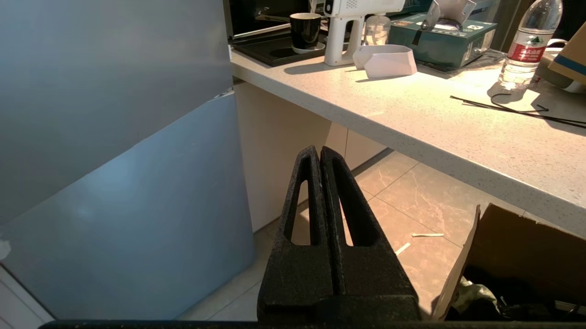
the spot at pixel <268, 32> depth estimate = 108.7 centimetres
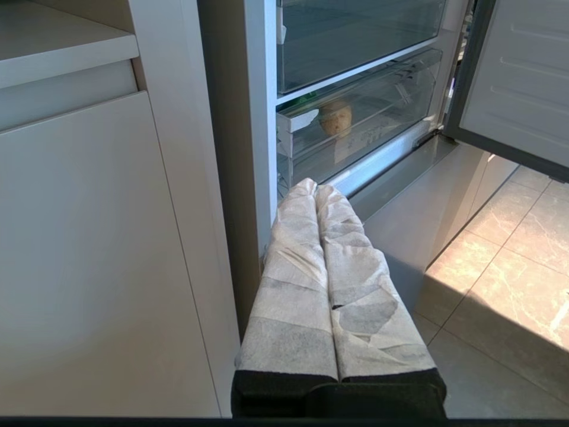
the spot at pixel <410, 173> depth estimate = 78.0 centimetres
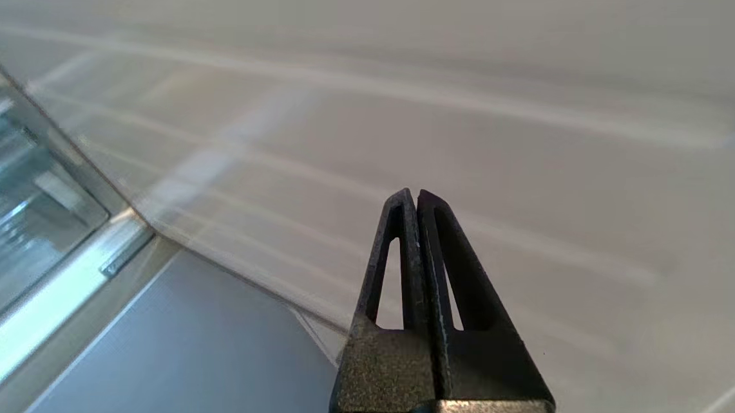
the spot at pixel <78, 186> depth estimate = 51.0 centimetres
